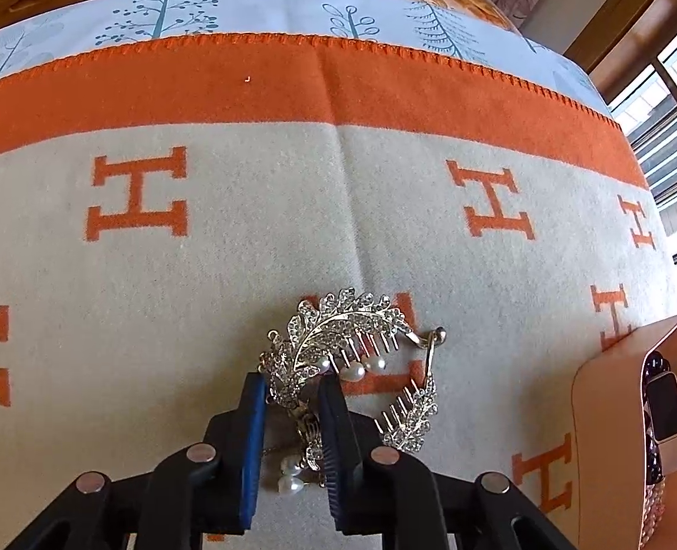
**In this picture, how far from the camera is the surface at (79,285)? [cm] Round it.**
The camera is 12 centimeters from the surface at (79,285).

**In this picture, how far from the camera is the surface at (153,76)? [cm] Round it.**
The camera is 15 centimeters from the surface at (153,76).

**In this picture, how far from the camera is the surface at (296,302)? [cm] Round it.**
The camera is 14 centimeters from the surface at (296,302).

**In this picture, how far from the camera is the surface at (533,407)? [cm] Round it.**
The camera is 15 centimeters from the surface at (533,407).

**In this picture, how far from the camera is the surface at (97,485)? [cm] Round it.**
The camera is 6 centimeters from the surface at (97,485).

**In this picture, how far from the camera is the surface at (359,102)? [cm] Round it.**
The camera is 18 centimeters from the surface at (359,102).

